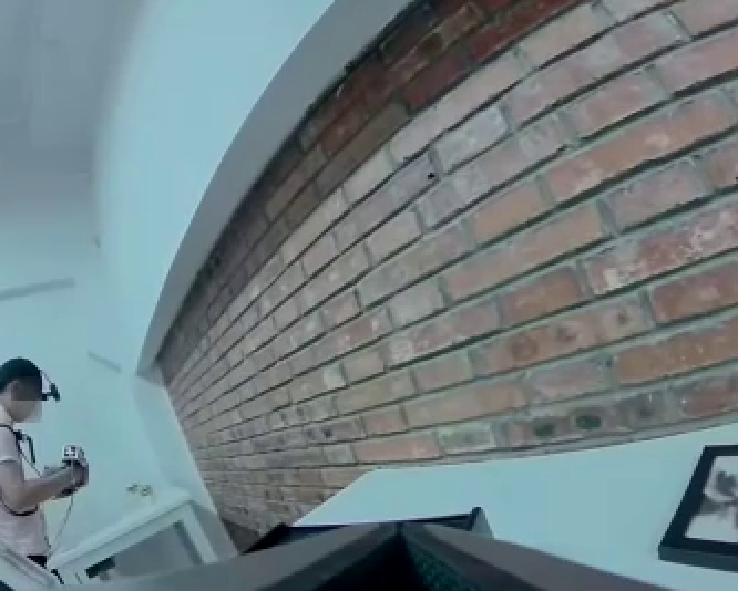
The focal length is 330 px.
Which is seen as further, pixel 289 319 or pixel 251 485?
pixel 251 485

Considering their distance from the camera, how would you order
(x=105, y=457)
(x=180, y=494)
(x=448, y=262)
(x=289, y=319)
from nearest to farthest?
1. (x=448, y=262)
2. (x=289, y=319)
3. (x=180, y=494)
4. (x=105, y=457)

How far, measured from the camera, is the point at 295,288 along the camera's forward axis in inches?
29.48

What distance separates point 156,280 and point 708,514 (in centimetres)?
133.7

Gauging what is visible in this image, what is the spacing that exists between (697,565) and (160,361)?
2212mm

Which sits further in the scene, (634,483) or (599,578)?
(634,483)

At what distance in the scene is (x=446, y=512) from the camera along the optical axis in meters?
0.35

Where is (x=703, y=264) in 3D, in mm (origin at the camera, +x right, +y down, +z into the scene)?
(348, -52, 260)

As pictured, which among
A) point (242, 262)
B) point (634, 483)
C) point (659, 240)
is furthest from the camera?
point (242, 262)

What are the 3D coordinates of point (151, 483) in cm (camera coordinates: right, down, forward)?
(-126.2, 99.0, 154.4)

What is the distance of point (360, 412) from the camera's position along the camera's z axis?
0.65 meters

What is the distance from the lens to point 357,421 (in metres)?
0.65

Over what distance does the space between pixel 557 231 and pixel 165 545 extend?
7.321 ft

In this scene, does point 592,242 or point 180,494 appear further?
point 180,494

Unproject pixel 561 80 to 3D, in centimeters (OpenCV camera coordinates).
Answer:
(22.3, -27.4, 35.0)

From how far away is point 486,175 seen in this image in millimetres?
431

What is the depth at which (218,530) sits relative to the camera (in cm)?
157.9

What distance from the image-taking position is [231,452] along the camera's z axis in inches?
47.88

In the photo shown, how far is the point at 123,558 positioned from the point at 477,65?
2.40 meters

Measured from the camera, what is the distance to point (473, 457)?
47.1 centimetres

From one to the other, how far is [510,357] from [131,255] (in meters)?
1.50

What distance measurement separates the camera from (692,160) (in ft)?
0.85

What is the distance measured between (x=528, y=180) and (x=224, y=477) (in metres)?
1.62
